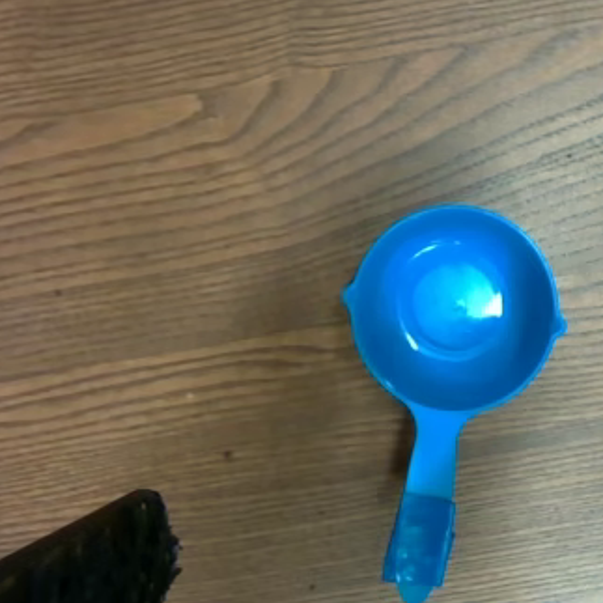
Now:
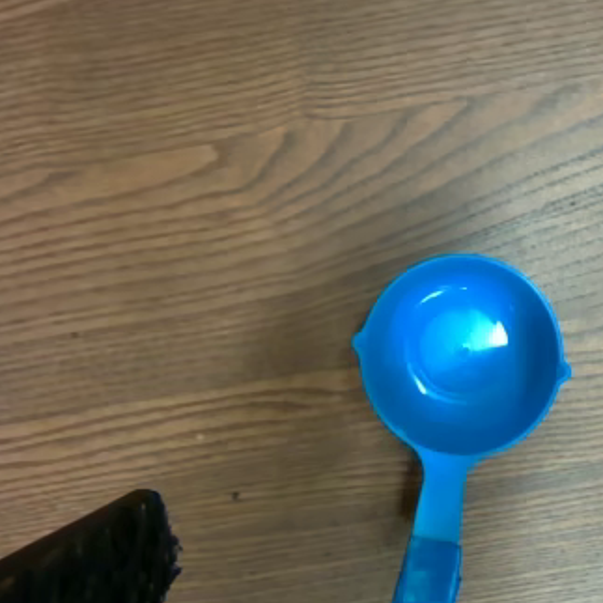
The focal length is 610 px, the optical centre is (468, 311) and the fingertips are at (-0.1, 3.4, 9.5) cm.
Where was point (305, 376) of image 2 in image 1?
[296, 333]
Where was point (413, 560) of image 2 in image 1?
[406, 517]
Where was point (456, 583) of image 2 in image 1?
[450, 539]
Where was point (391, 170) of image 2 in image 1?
[382, 121]
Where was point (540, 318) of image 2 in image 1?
[535, 273]
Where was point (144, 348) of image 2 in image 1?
[131, 305]
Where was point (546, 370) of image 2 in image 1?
[540, 327]
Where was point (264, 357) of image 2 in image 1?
[254, 314]
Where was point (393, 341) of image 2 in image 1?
[385, 297]
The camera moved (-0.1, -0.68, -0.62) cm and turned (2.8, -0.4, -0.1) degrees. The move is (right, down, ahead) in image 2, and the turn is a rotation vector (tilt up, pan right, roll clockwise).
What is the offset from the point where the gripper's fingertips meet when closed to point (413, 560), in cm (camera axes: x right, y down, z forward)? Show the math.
Same point in image 1: (406, 517)
Lens distortion: small
With the camera's turn undone = (406, 517) rotated by (-2.8, 0.4, 0.1) degrees = (409, 551)
Shift in y = 551 - 560 = -9 px, too small to triangulate
Depth: about 25.7 cm
Right of the camera = (x - centre x) * depth / focal length = (413 - 468) * 25.7 / 610 = -2.3 cm
Down from the camera = (y - centre y) * depth / focal length = (560 - 311) * 25.7 / 610 = 10.5 cm
Offset = (right, down, depth) - fingertips = (-2.3, 10.5, 25.7) - (-0.1, 3.4, 9.5) = (-2.2, 7.1, 16.2) cm
Between the fingers? no
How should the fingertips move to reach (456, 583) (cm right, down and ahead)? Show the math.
Same point in image 1: (450, 539)
Lens distortion: small
With the camera's turn undone = (450, 539) rotated by (-2.8, 0.4, 0.1) degrees = (454, 574)
Shift in y = 574 - 583 = -9 px, too small to triangulate
Depth: about 26.2 cm
Right of the camera = (x - centre x) * depth / focal length = (456 - 468) * 26.2 / 610 = -0.5 cm
Down from the camera = (y - centre y) * depth / focal length = (583 - 311) * 26.2 / 610 = 11.7 cm
Offset = (right, down, depth) - fingertips = (-0.5, 11.7, 26.2) - (-0.1, 3.4, 9.5) = (-0.4, 8.3, 16.7) cm
Between the fingers? no
